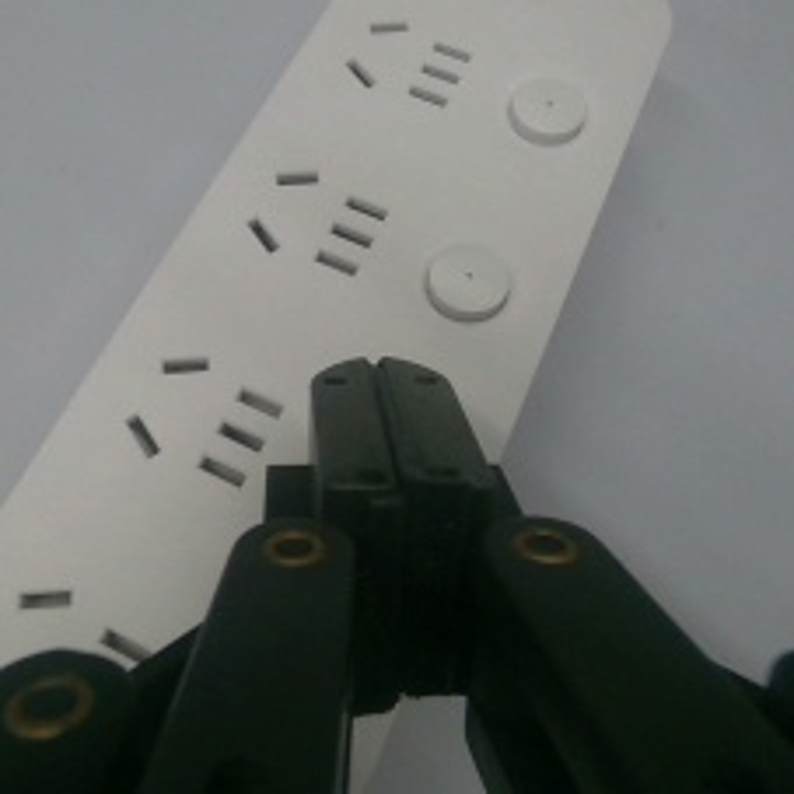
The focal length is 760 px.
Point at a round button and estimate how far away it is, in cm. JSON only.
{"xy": [466, 271], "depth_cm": 13.0}
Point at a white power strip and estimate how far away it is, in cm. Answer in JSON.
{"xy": [383, 239], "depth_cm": 13.5}
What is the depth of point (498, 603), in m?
0.07
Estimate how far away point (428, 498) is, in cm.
7.2
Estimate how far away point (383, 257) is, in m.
0.13
